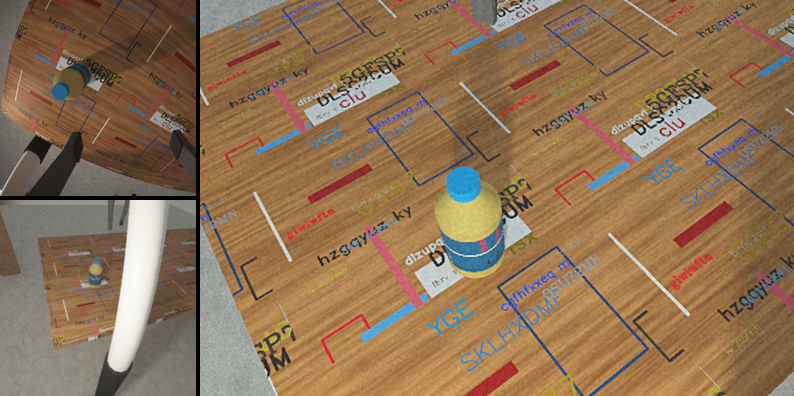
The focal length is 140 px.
1. Is the bottle located at <71, 81> nearer to the camera than the spot at pixel <140, 79>, or the other way round?
the bottle located at <71, 81>
2. At what distance from the camera does the spot at pixel <104, 90> appear?
36.9 cm
3. Find the distance between the spot at pixel <68, 63> and the camera.
35.5 cm
4. How much distance separates the camera from the spot at pixel <133, 104>?
37.3 cm
5. I'm trying to tell which is farther from the camera, the spot at pixel <25, 1> or the spot at pixel <188, 67>.
the spot at pixel <25, 1>
6. Along the viewing direction, how far away is the spot at pixel <184, 179>?
47.7 cm
